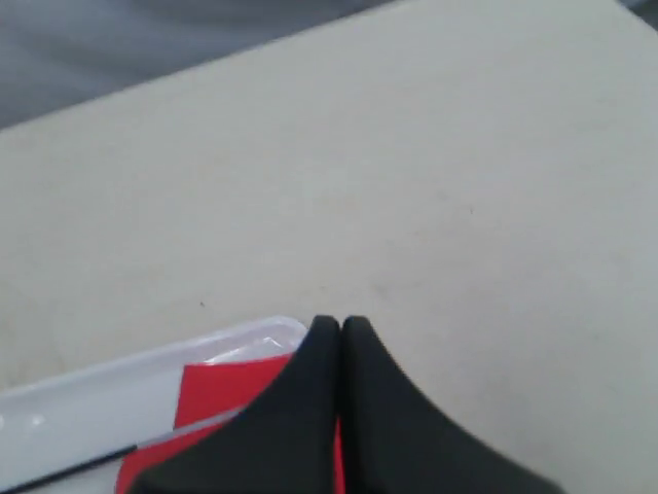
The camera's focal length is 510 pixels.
whats closer to the camera the spot located at <221, 389> or pixel <143, 140> -> the spot located at <221, 389>
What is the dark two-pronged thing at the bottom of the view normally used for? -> It looks like a gripper, which is used for grasping and picking up objects.
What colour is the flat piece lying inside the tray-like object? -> Bright red.
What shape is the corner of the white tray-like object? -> The corner is rounded.
Is it more than 20 centimetres from the camera to the tray located at <94, 396>? Write 1 for yes and 0 for no. -> 1
